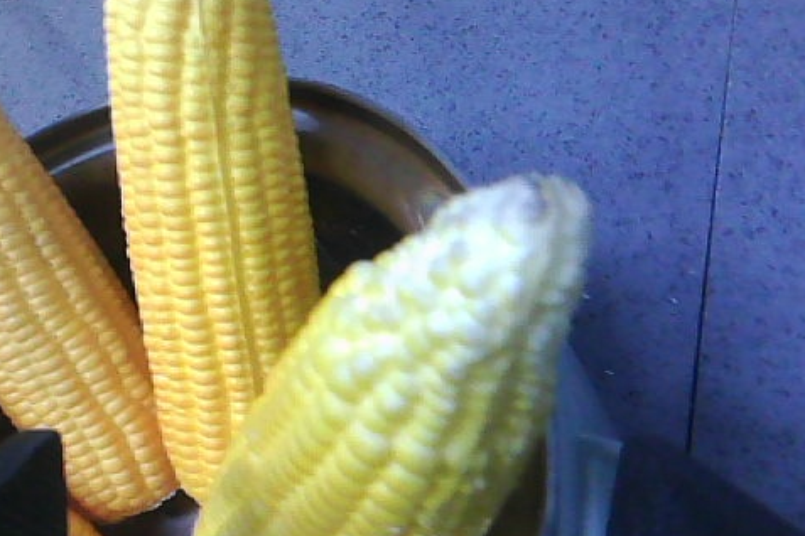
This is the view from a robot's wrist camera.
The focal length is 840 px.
The corn @ x=208, y=160 is located 10.0 cm from the end effector's fingertips.
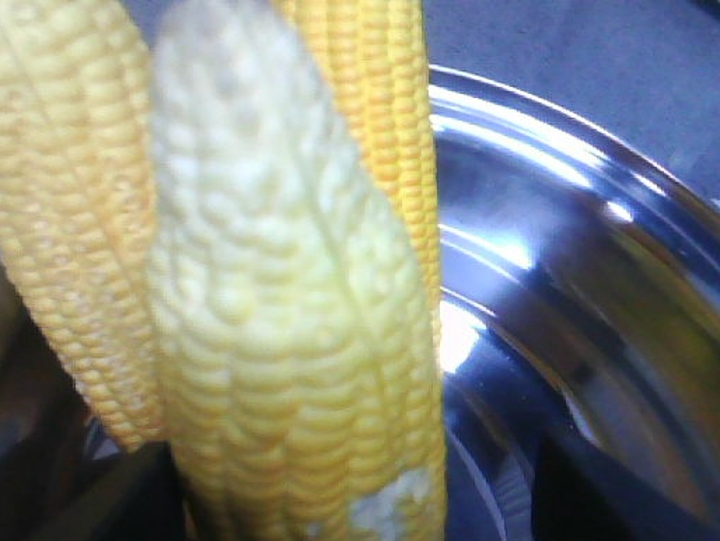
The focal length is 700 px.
The corn @ x=299, y=374 is located 3.9 cm from the end effector's fingertips.
